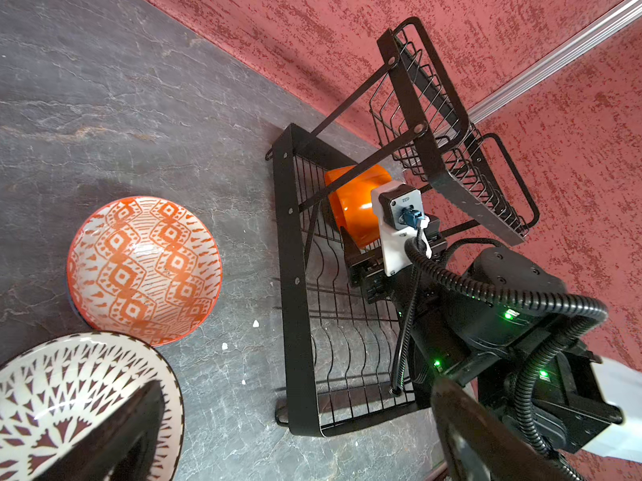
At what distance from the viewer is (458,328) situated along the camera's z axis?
238 millimetres

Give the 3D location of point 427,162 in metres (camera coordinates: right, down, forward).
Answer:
(0.094, -0.065, 0.253)

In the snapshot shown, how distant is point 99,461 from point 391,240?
25.2cm

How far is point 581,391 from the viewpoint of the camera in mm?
235

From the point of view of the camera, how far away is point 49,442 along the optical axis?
0.156 metres

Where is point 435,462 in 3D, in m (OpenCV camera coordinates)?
(0.195, 0.360, 0.491)

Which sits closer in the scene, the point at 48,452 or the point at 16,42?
the point at 48,452

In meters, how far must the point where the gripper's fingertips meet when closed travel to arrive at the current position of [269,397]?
0.261

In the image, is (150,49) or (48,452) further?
(150,49)

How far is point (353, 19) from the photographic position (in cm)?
52.5

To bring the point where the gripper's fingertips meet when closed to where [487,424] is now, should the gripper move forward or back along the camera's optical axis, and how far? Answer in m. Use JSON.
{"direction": "back", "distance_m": 0.019}

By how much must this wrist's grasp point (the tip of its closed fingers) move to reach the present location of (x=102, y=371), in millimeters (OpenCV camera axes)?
(-146, 37, 85)

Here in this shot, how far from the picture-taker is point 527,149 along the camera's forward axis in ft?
2.439

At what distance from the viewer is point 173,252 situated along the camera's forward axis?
0.264 meters

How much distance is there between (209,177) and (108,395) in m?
0.264

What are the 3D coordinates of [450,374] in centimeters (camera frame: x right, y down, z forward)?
(11.3, 11.0, 25.0)

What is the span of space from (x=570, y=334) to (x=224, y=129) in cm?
45.4

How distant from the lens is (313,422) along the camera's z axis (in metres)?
0.279

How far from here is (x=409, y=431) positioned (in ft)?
1.554

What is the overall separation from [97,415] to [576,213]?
35.06 inches

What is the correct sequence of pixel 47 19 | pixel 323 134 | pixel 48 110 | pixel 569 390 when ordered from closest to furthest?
pixel 569 390 → pixel 48 110 → pixel 47 19 → pixel 323 134

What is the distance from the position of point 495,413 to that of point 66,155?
45.7cm

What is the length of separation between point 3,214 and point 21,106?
0.112 m

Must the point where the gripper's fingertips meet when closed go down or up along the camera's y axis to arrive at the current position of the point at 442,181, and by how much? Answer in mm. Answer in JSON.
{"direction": "up", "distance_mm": 99}

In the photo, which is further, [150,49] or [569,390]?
[150,49]

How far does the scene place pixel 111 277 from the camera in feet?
0.725

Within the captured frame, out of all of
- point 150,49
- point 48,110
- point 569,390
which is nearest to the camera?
point 569,390
